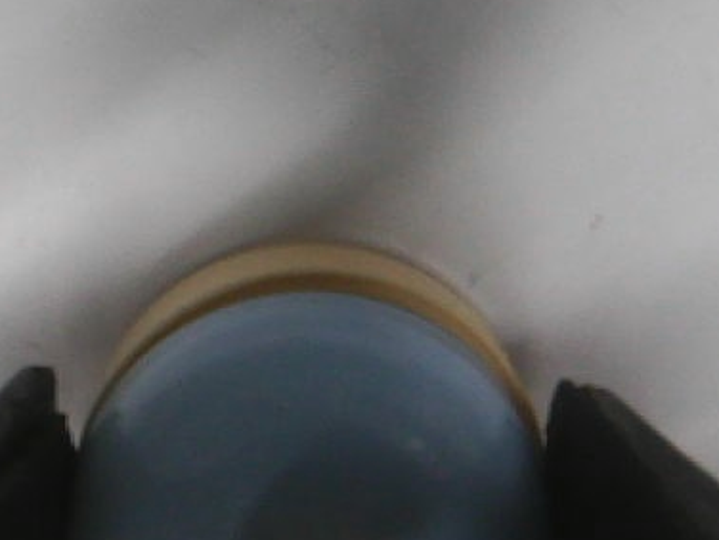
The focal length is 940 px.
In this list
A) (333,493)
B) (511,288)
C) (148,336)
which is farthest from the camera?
(511,288)

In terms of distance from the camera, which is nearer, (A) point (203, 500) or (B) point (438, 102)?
(A) point (203, 500)

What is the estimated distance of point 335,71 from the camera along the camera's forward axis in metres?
0.130

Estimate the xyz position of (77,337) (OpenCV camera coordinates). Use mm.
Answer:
(-40, 10, 133)

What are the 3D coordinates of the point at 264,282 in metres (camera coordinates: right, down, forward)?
(-0.011, 0.002, 0.113)

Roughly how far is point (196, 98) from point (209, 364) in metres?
0.045

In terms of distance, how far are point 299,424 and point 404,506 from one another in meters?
0.013

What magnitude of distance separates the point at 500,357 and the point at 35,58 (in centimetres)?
7.4

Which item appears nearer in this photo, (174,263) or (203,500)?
(203,500)

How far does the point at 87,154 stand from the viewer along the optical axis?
12.9cm

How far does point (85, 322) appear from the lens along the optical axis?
0.133 metres

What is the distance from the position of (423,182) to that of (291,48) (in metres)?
0.026

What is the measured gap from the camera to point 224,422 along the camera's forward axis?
0.319ft

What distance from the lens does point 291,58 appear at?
0.129 m

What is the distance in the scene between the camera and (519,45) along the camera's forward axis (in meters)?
0.131

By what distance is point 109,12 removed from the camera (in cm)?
12.6

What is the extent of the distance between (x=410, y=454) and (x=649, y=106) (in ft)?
0.216

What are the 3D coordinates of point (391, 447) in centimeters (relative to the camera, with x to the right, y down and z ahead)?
(0.3, 1.8, 9.7)

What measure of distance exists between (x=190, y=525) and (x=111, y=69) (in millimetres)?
65

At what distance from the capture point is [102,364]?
0.438ft

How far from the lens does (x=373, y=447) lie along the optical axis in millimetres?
97

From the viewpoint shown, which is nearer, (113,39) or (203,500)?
(203,500)

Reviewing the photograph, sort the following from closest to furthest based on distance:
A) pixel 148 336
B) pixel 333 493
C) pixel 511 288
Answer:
1. pixel 333 493
2. pixel 148 336
3. pixel 511 288
